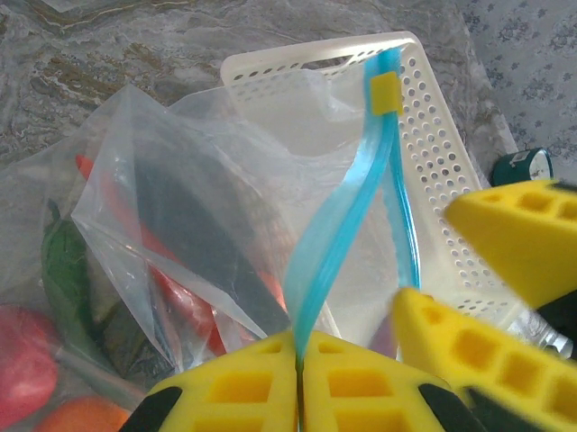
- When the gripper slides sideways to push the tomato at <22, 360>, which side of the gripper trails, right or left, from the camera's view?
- Right.
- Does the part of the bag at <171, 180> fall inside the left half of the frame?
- Yes.
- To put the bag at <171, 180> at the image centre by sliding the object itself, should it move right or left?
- Right.
